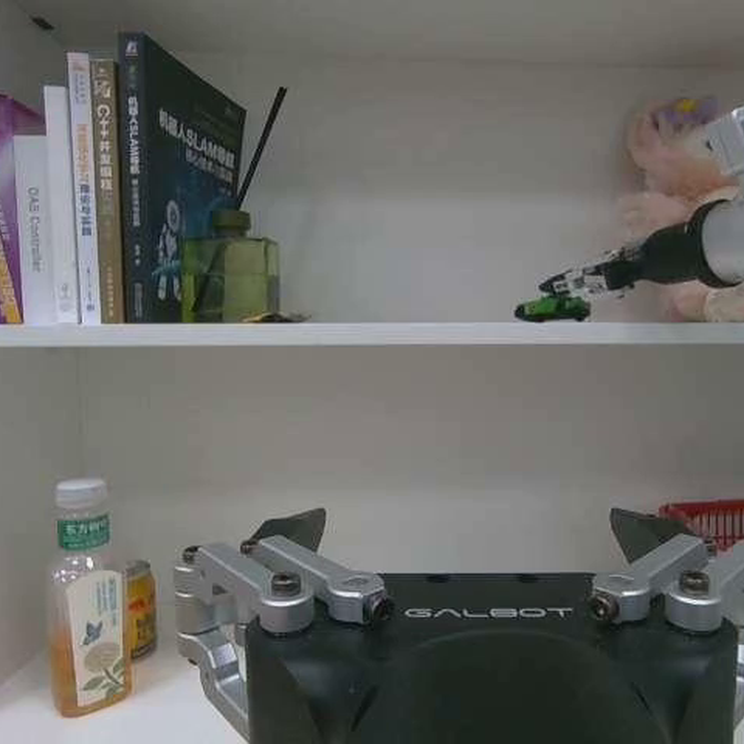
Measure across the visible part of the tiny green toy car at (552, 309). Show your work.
True size ≈ 7.5 cm
Opposite edges: (516, 309), (589, 309)
Size in the image = 589 − 516 = 73 px
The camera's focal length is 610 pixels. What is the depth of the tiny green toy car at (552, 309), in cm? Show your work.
Distance from the camera = focal length × true size ÷ size in the image = 610 × 7.5 ÷ 73 = 62.7 cm
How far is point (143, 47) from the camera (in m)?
0.539
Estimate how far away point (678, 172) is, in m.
0.689
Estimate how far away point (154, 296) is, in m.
0.566
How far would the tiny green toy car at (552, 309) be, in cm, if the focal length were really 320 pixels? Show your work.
Distance from the camera = focal length × true size ÷ size in the image = 320 × 7.5 ÷ 73 = 32.9 cm
